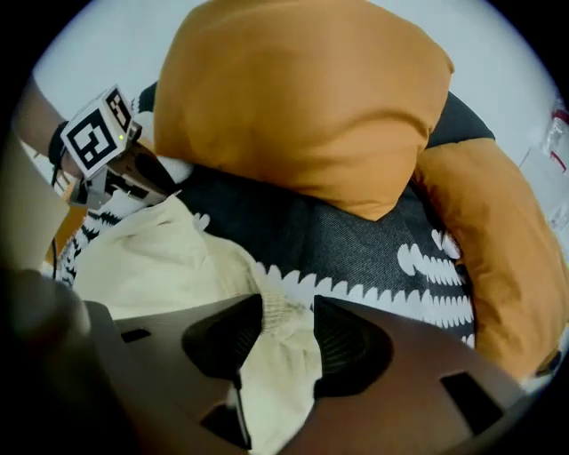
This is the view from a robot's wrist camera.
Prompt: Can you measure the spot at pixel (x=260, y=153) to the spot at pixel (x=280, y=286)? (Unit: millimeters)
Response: 170 mm

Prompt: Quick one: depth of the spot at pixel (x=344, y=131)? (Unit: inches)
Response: 4.9 in

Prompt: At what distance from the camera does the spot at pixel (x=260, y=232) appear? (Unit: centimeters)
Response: 18.3 cm

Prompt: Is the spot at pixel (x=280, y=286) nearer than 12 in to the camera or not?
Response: yep

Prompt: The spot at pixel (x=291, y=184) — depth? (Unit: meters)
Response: 0.195 m

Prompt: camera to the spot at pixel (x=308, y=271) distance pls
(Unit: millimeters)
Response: 149 mm

